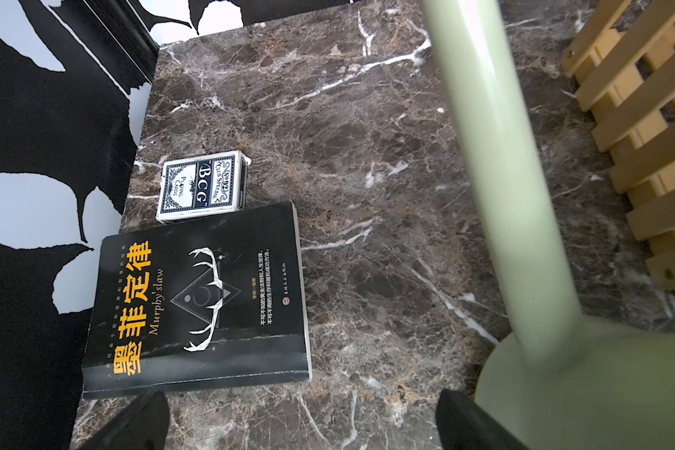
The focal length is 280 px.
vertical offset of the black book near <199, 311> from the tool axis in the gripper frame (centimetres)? down by 7.8 centimetres
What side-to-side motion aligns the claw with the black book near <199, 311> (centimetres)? left by 9.1 centimetres
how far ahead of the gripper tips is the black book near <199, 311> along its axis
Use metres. 0.139 metres
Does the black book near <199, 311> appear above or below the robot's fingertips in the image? above
